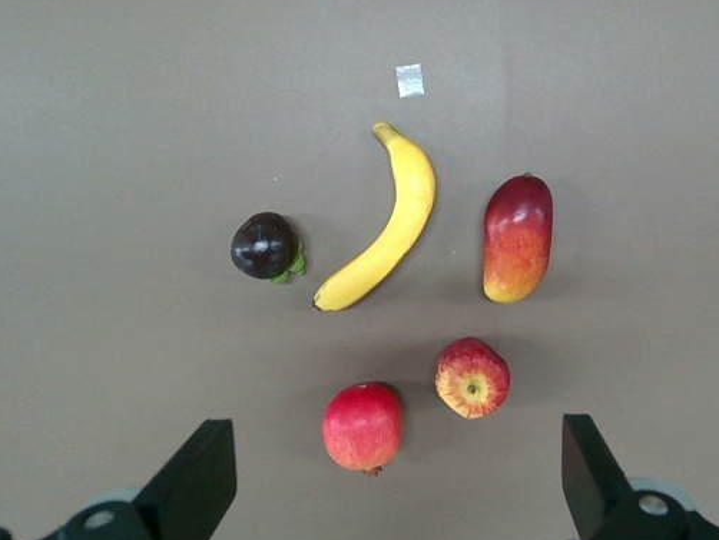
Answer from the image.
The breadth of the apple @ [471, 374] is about 7 centimeters.
